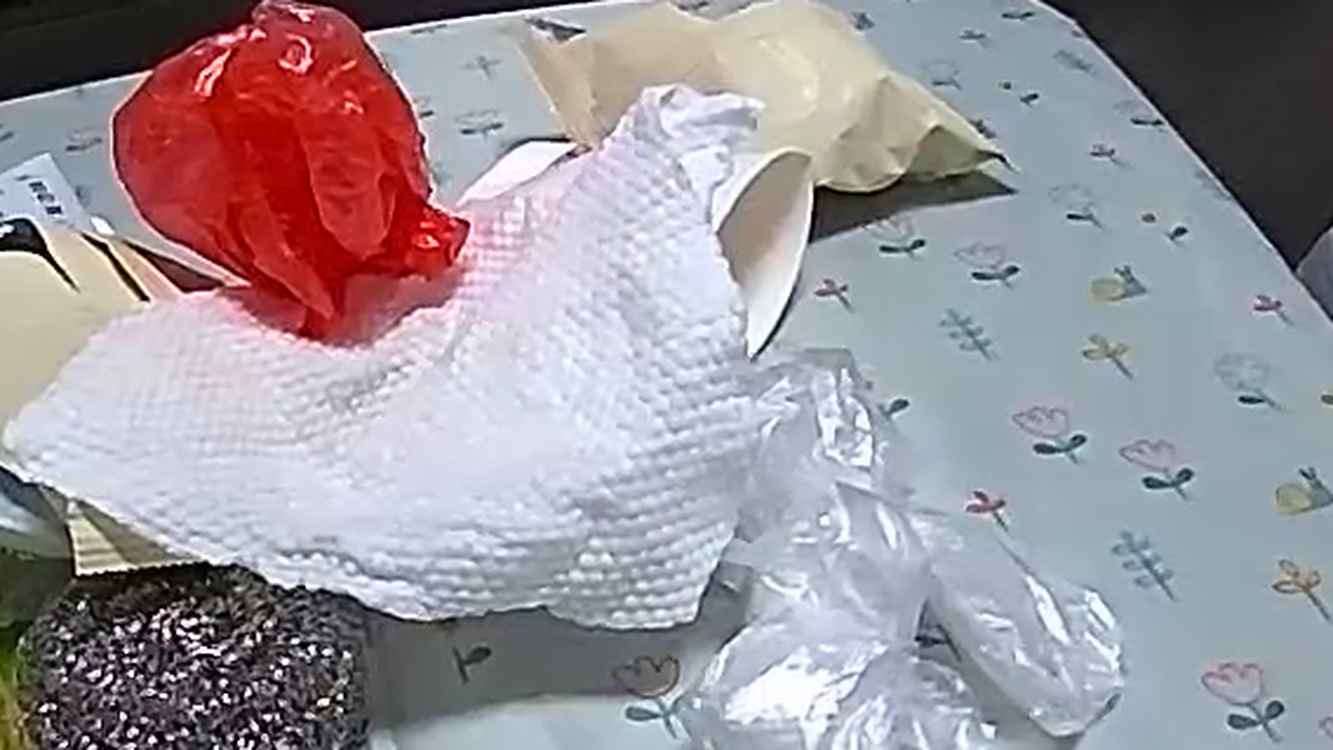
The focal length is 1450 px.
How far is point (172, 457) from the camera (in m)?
0.30
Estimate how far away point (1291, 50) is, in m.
0.69
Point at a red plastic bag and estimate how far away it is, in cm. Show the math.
Pixel: (264, 146)
Opposite edges: (203, 40), (352, 290)
Apparent size = √((352 − 203)² + (290 − 40)²) = 291 px
True size ≈ 7.1 cm
Distance = focal length × true size / apparent size = 1450 × 7.1 / 291 = 35.4 cm
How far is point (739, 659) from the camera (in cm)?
28.6
